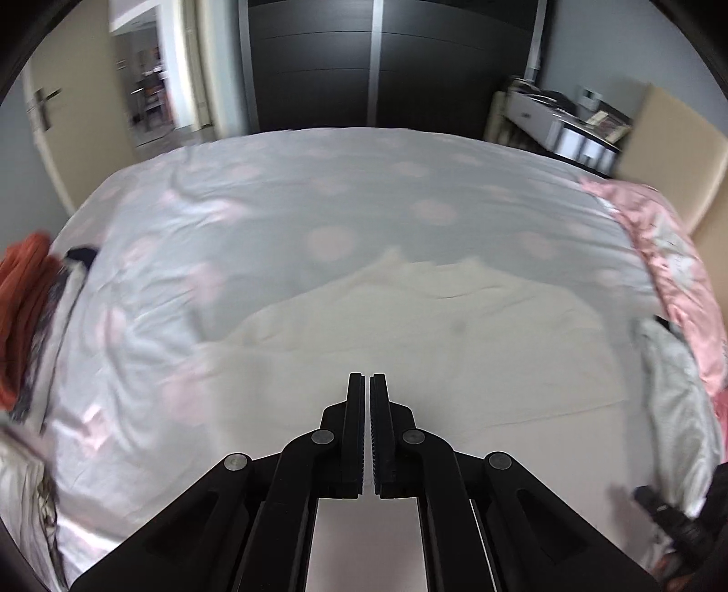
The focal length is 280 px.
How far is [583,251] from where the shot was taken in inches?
15.79

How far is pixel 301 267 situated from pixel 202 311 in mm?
131

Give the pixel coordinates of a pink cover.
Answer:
(674, 273)

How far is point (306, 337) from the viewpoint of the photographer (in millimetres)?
276

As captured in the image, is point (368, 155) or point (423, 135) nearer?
point (368, 155)

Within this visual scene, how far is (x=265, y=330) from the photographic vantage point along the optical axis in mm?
279

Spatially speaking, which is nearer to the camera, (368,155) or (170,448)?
(170,448)

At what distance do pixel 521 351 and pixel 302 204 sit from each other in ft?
1.212

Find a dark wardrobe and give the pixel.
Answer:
(378,64)

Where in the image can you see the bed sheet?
(319, 191)

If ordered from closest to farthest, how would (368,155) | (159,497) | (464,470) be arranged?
(464,470) < (159,497) < (368,155)

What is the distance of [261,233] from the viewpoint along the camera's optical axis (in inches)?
14.41

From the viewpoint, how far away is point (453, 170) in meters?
0.518

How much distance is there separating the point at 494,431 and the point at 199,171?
2.300 ft

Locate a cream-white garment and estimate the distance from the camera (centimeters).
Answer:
(410, 328), 28.8 centimeters

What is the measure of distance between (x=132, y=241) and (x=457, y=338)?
53.3 centimetres

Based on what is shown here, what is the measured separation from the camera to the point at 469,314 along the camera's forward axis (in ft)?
0.998

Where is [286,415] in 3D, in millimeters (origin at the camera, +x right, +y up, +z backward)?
(-68, -92, -229)

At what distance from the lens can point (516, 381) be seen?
25.8cm

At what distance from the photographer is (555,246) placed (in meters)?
0.397

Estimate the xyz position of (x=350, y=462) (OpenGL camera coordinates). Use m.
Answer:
(-0.004, -0.042, -0.070)
